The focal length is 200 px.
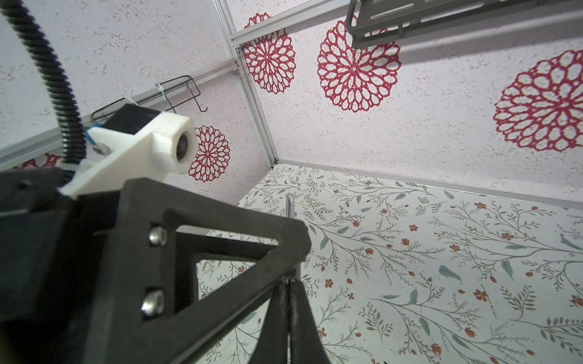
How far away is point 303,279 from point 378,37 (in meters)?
0.45

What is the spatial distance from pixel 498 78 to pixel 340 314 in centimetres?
49.8

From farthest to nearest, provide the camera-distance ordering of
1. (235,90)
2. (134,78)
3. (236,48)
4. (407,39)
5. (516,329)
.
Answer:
(235,90) → (236,48) → (134,78) → (407,39) → (516,329)

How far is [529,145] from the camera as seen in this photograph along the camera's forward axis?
40.5 cm

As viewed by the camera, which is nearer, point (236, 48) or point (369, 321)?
point (369, 321)

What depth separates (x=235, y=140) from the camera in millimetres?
743

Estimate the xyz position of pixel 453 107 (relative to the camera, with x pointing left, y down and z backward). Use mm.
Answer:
(-357, -142, -443)

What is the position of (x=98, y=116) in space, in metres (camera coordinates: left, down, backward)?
(0.409, -0.123, -0.435)

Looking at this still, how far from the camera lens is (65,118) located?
0.11 meters

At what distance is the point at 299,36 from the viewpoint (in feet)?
1.79

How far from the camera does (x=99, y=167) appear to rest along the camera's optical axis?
9.9 centimetres

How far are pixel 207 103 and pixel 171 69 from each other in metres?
0.12

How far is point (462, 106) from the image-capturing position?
43.3 cm

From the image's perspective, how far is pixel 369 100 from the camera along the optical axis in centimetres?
53.3

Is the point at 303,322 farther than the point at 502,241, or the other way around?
the point at 502,241

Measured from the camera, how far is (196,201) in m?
0.09

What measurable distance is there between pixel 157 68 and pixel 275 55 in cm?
32.2

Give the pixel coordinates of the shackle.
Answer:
[289,205]
